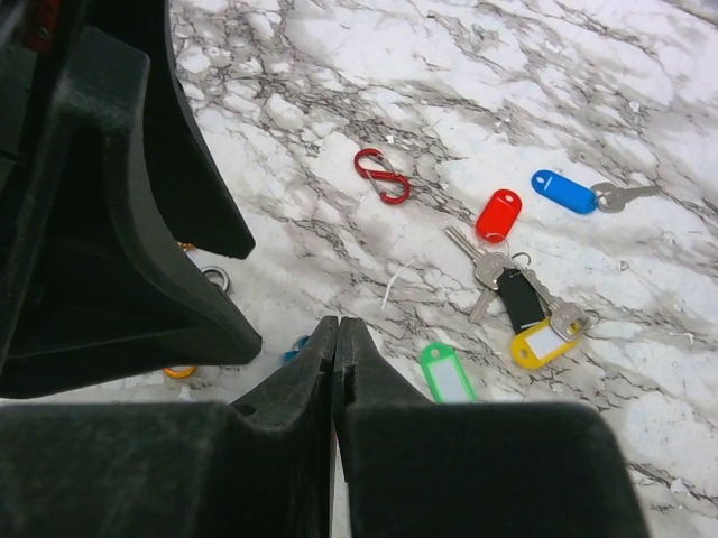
Input: Please compare the spot at 642,173 and the spot at 138,159 and say which is nearer to the camera.
A) the spot at 138,159
B) the spot at 642,173
Output: A
Input: So how far away from us is the spot at 618,348 in this picture?
A) 0.27m
B) 0.06m
C) 0.13m
Output: A
Input: Tell me whether the spot at 112,298 is closer to the camera than the spot at 381,305.
A) Yes
B) No
Output: A
Input: Estimate the distance that separates the spot at 381,305 and the spot at 642,173.
A) 0.14m
B) 0.23m
Output: B
Input: dist the spot at 138,159 to the spot at 618,348?
A) 0.03m
B) 0.28m
C) 0.14m
D) 0.07m
Output: B
Input: In the actual world, the spot at 586,355 is how far from the spot at 112,298?
A) 0.17m
B) 0.07m
C) 0.26m
D) 0.11m
Output: C
Input: If I'm looking through this camera, how far away is the spot at 466,388?
A) 0.25m
B) 0.18m
C) 0.51m
D) 0.36m
Output: A
